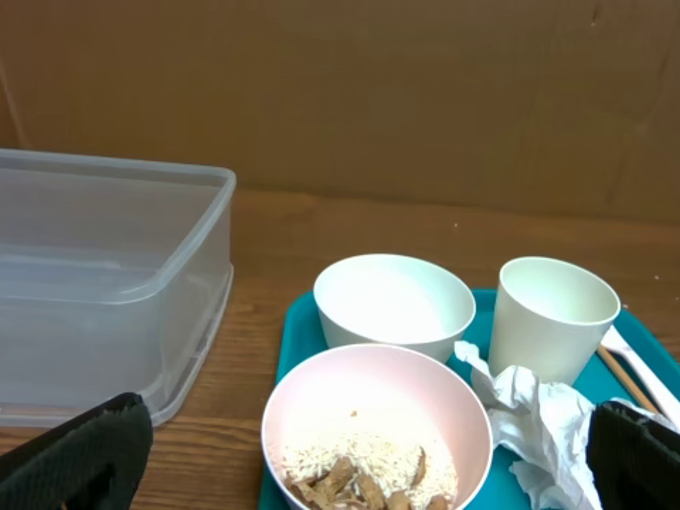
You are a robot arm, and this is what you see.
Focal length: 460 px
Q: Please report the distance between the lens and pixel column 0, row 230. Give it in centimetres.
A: 43.7
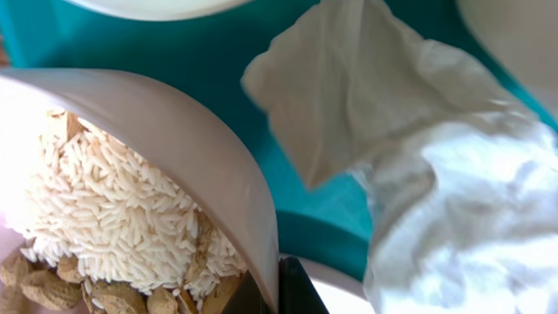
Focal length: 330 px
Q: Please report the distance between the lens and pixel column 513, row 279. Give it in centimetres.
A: 9.2
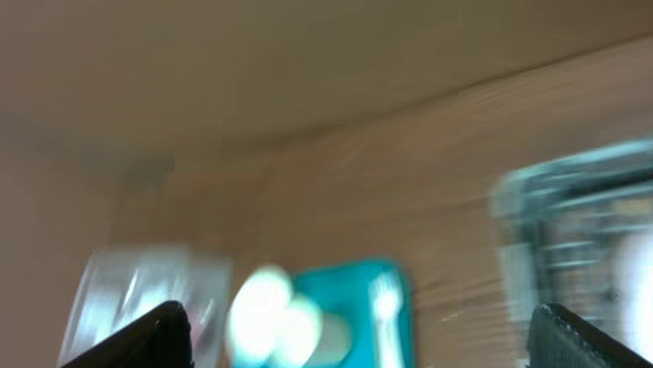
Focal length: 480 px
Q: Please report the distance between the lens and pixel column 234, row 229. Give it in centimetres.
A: 86.4
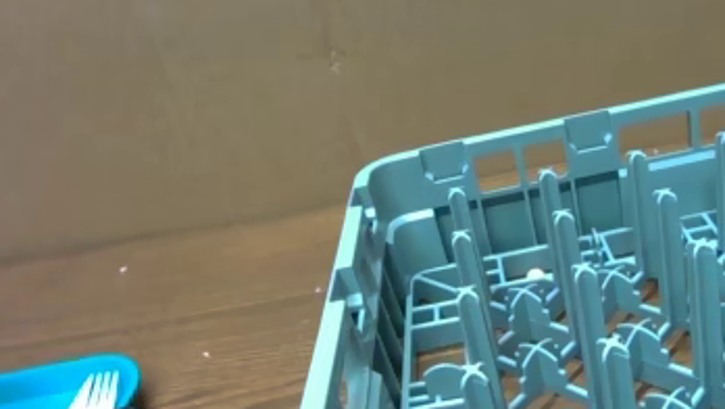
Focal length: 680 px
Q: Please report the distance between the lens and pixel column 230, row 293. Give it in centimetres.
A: 56.9
